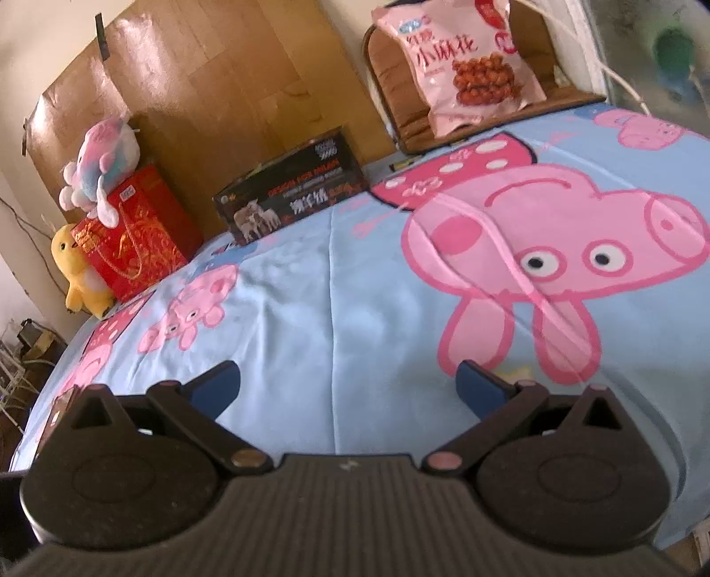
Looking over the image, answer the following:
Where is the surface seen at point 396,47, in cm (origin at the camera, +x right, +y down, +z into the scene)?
(7.9, -39.6, 44.0)

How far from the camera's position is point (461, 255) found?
0.210 meters

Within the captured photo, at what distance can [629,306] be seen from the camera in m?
0.120

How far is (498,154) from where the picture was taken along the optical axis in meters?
0.311

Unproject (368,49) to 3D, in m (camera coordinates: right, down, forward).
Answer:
(0.033, -0.397, 0.451)

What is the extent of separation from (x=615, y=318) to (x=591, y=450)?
0.109m

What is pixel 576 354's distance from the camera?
12.2 centimetres

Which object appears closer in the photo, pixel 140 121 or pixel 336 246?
pixel 336 246

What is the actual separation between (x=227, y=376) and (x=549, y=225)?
21.0 cm

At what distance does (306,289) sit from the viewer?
26.6 cm

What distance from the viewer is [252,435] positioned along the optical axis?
17.0cm

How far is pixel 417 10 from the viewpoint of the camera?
35.4 cm

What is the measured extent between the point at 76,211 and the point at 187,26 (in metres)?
0.493

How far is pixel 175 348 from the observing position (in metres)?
0.292

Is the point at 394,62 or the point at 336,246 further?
the point at 394,62

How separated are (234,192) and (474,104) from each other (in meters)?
0.371

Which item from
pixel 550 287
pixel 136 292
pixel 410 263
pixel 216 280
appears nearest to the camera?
pixel 550 287

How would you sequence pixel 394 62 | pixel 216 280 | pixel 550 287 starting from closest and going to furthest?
1. pixel 550 287
2. pixel 216 280
3. pixel 394 62

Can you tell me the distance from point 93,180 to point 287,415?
0.528m

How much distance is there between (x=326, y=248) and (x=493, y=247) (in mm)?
159

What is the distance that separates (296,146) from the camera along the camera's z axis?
0.548 meters

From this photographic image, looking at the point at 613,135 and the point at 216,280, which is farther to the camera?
the point at 216,280

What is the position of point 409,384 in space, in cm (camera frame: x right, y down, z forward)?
(3.0, 4.8, 15.5)
